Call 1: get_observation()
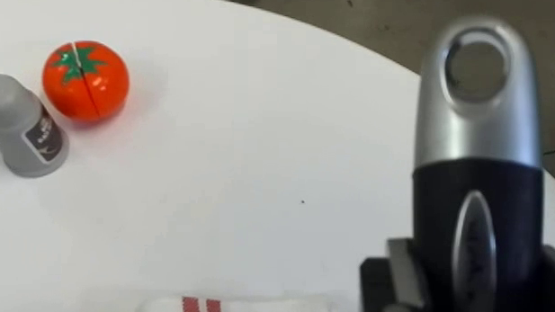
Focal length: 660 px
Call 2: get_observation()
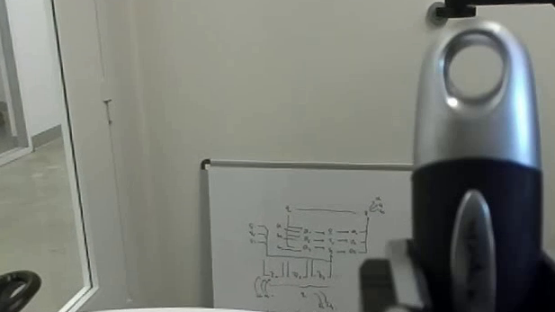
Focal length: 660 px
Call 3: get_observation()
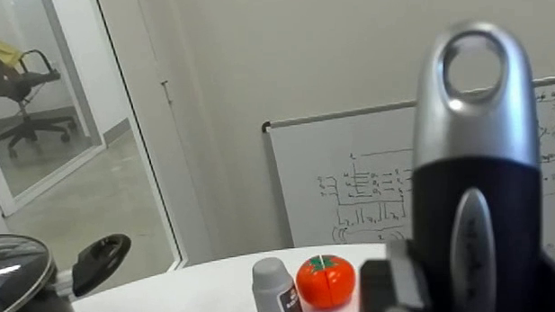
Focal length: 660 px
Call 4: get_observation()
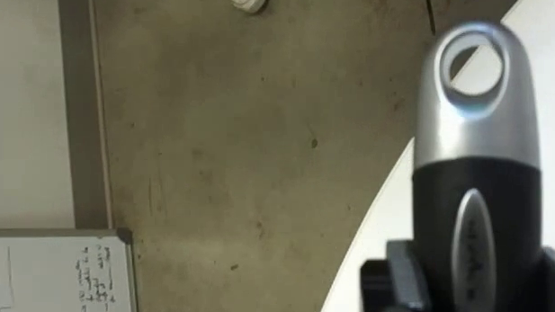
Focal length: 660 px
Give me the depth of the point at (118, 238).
About 1884 mm from the camera.
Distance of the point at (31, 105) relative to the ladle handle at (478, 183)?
About 1901 mm, straight-line.
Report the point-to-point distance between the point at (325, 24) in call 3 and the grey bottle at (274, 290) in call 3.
It's about 1419 mm.
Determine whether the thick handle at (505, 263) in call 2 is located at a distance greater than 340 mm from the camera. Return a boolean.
False
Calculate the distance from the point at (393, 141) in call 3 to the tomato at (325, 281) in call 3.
I'd say 1440 mm.
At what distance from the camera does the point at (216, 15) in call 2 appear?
The point at (216, 15) in call 2 sits about 1888 mm away.
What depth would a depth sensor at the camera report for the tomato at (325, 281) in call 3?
Estimated at 628 mm.
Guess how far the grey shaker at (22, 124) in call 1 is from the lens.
Its depth is about 449 mm.
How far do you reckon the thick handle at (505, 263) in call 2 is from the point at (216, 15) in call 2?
Around 1806 mm, point to point.
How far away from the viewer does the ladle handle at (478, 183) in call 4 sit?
Depth: 144 mm.
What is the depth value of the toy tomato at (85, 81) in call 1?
It's roughly 482 mm from the lens.
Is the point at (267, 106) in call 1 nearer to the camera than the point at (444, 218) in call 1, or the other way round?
The point at (444, 218) in call 1, it seems.
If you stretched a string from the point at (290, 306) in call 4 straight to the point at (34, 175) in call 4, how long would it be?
I get 826 mm.
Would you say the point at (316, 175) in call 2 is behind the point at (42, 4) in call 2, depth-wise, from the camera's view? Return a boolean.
True
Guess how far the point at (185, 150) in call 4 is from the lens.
It's about 1763 mm away.
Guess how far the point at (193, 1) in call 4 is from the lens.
Estimated at 1806 mm.
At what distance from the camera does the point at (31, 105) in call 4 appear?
About 1902 mm from the camera.
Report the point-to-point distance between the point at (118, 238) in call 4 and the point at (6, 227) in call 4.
~284 mm
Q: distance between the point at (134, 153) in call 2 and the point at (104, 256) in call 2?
~340 mm
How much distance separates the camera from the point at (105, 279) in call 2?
Somewhere near 1803 mm.
